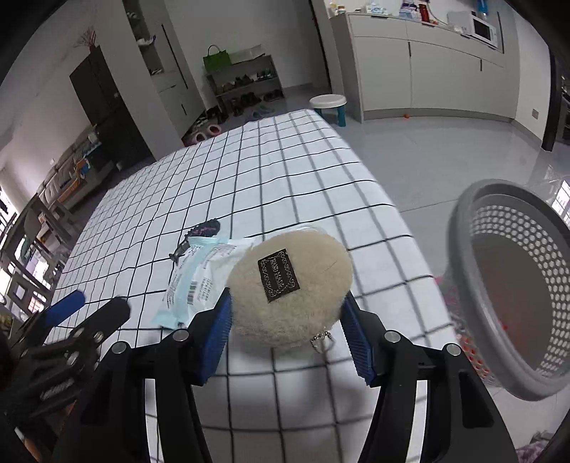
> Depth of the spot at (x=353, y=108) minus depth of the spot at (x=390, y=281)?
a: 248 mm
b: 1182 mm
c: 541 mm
b
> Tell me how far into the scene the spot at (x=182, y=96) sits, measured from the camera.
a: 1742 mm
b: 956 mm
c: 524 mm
a
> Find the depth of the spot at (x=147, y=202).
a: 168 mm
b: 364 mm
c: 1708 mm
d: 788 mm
b
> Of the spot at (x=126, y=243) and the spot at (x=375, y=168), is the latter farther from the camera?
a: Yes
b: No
a
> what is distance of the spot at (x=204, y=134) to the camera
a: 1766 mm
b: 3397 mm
a
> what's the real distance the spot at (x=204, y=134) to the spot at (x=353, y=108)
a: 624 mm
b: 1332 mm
b
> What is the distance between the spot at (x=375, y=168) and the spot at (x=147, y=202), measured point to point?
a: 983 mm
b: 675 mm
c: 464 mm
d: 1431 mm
a
